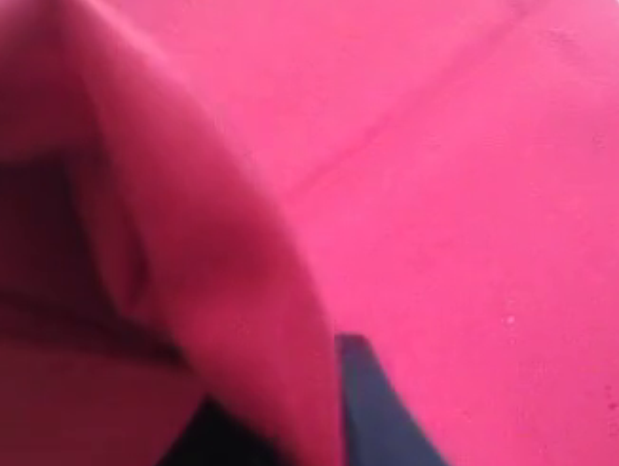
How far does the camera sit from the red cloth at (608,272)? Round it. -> Maybe 32 cm.
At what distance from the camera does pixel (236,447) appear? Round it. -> The depth is 9 cm.
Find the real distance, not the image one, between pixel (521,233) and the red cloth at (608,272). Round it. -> About 3 cm.
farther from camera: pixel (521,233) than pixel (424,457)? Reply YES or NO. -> YES
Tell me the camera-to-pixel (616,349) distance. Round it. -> Its depth is about 31 cm.
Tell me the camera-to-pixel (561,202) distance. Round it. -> Somewhere near 33 cm.
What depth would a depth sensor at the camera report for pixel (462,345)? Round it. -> About 31 cm.
